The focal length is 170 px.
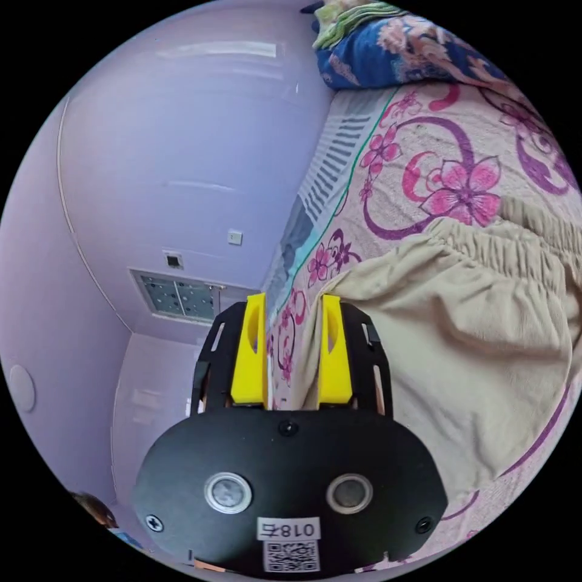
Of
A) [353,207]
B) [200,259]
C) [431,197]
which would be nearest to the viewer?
[431,197]

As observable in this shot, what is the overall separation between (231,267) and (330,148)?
1135 millimetres

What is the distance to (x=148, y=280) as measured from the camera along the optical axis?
4.661 ft

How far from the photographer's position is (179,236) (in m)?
1.069

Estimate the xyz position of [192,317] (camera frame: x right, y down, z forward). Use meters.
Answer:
(-1.354, 0.286, 2.063)

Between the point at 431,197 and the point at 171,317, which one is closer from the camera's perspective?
the point at 431,197

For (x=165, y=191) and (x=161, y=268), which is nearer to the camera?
(x=165, y=191)

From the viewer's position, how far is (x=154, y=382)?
1.994 metres

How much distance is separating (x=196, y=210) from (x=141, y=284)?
1252 mm

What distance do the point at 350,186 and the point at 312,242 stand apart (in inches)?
10.66

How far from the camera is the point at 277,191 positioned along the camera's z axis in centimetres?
88.7

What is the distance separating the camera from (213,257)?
1.279 m

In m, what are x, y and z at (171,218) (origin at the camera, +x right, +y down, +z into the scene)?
(-0.845, -0.540, 0.938)

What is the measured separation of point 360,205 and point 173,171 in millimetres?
1045

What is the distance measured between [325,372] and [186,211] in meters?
1.265

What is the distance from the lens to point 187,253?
1.206 meters

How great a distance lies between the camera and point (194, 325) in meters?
2.183

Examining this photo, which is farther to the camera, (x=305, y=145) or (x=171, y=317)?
(x=171, y=317)

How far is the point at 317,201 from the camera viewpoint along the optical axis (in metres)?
0.666

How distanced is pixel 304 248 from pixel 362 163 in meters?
0.424

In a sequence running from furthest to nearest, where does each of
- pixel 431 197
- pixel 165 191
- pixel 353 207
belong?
1. pixel 165 191
2. pixel 353 207
3. pixel 431 197

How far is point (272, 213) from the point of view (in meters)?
1.005

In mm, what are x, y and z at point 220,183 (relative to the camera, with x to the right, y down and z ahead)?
(-423, -653, 817)
